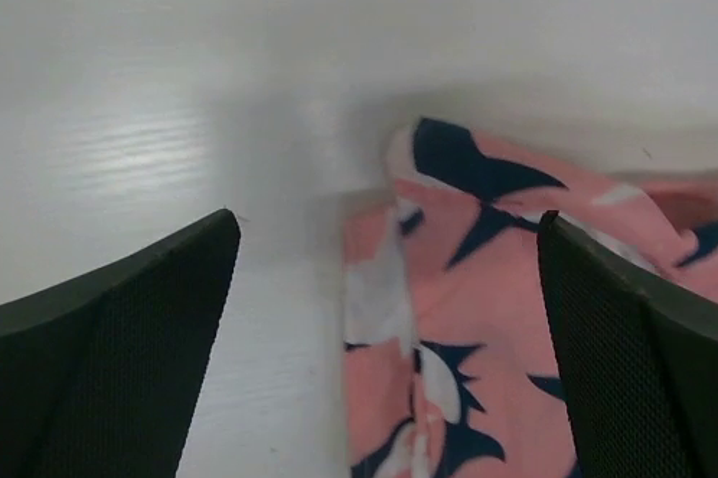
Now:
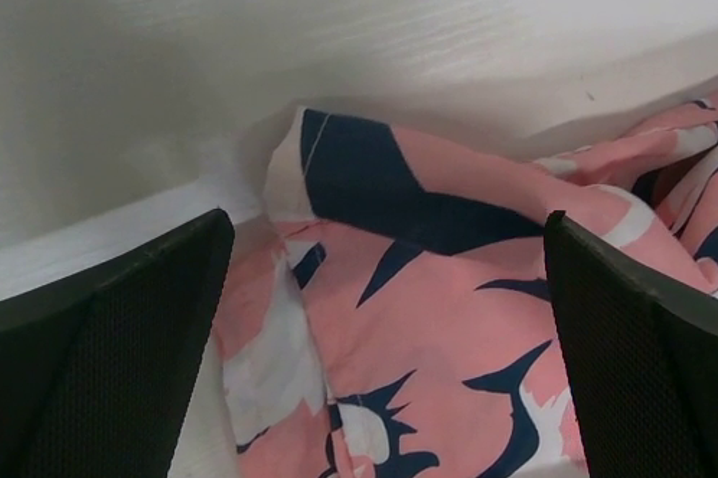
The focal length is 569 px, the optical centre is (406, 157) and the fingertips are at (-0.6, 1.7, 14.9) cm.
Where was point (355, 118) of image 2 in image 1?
[452, 124]
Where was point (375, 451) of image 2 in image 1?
[447, 407]
